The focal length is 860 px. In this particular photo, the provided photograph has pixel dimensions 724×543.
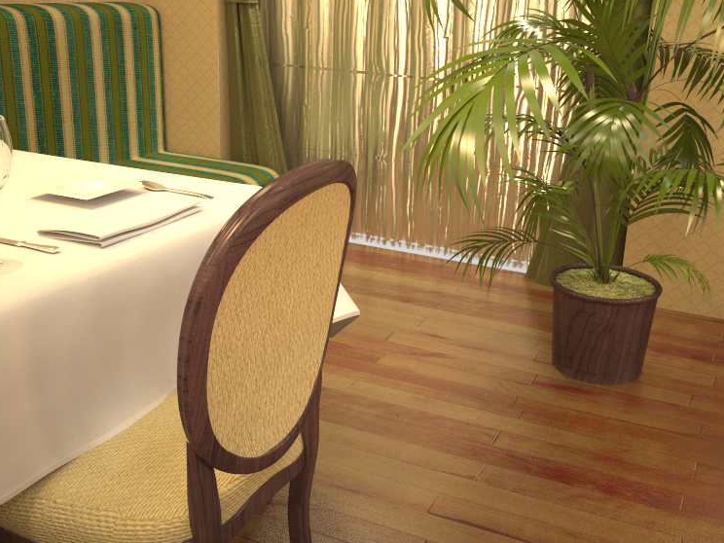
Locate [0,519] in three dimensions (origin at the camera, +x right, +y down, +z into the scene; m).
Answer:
(-0.52, 0.36, 1.29)

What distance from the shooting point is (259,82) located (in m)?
3.85

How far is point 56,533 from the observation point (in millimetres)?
1265

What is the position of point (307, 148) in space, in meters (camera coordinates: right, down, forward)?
(-0.25, -0.57, 4.00)

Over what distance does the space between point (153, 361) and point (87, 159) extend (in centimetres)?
240

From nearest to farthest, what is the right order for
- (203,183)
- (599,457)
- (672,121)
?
(203,183)
(599,457)
(672,121)

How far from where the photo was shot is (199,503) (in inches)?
48.5

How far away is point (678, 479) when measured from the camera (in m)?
2.19

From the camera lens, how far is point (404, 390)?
262 cm

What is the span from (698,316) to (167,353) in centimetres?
235

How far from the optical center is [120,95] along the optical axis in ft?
12.4

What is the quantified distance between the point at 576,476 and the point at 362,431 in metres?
0.58

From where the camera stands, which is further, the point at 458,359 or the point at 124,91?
the point at 124,91

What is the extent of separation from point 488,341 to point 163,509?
6.12ft

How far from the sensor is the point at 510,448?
232cm

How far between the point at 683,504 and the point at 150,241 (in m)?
1.43

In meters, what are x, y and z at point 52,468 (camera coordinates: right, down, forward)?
(-0.45, 0.29, 1.30)

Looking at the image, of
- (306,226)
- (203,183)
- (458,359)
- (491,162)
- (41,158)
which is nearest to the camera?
(306,226)

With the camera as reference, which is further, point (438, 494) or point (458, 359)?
point (458, 359)

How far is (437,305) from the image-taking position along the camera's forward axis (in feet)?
10.8

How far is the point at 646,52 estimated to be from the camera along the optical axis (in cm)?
274

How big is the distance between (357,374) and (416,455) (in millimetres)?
495

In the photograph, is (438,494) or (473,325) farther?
(473,325)
